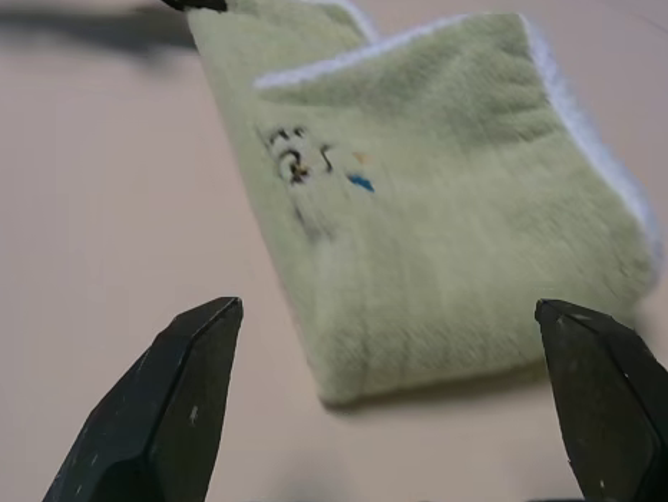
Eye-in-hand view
Is distance camera to the point at <469, 299> smaller than 10 in?
Answer:
yes
how far away is the point at <19, 33> from the camera in this shot
Answer:
12.6 in or so.
what depth is the point at <457, 297> at
Answer:
It's about 6.7 in away.
Which is closer: the point at <379, 428>, the point at <155, 472>?
Answer:
The nearer one is the point at <155, 472>.
Depth to the point at <433, 409>, please.
Answer:
6.9 in from the camera.
